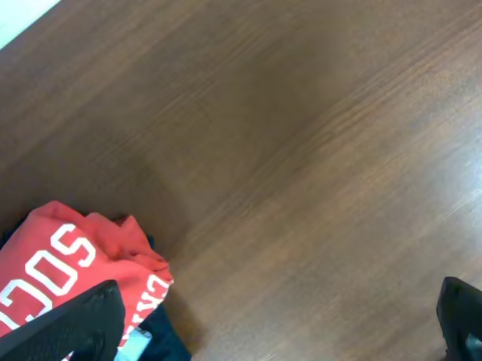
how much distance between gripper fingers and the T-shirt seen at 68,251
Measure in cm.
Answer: Close to 34.4 cm.
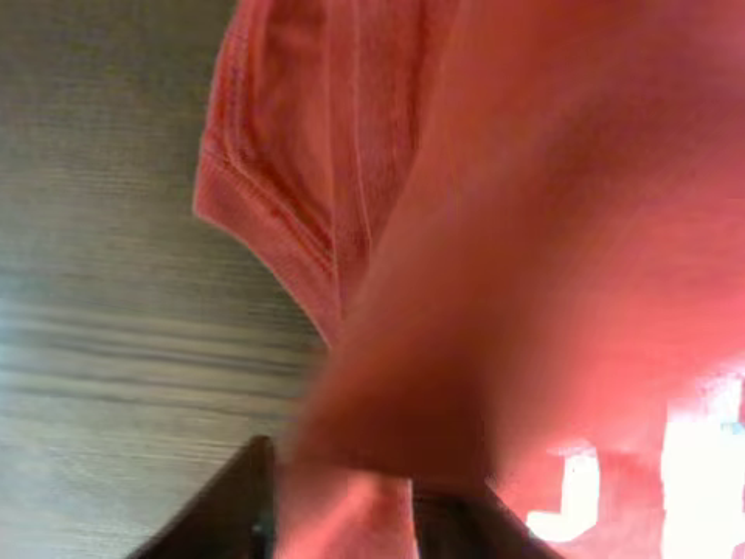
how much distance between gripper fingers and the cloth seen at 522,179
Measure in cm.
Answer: Close to 9.0 cm.
